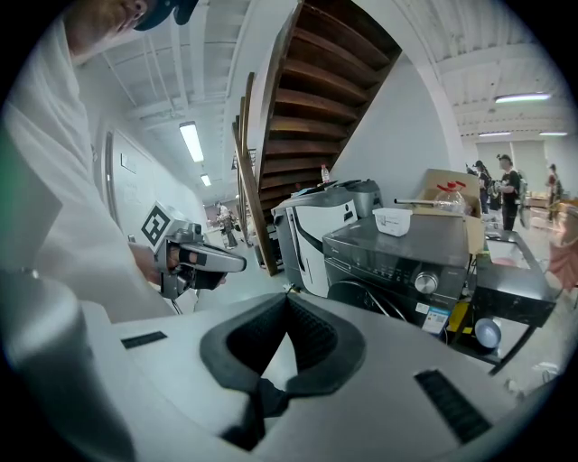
If I'm looking through this camera, how far away is the spot at 304,196 (cm)? Leave out the unit.

102

Does the spot at 225,203 fall at a range of less than 800 cm from the camera?

yes

Can you tell me which is farther away, the spot at 181,223 or the spot at 323,284?

spot at 323,284

How far is the spot at 318,151 from me, looking through this camera (cm)? Leave out the unit.

167

what depth is the spot at 302,107 at
Report lengths in cm. Leave out the unit.

107

camera to the spot at 402,145 distance pls
Report lengths in cm. Leave out the unit.

114

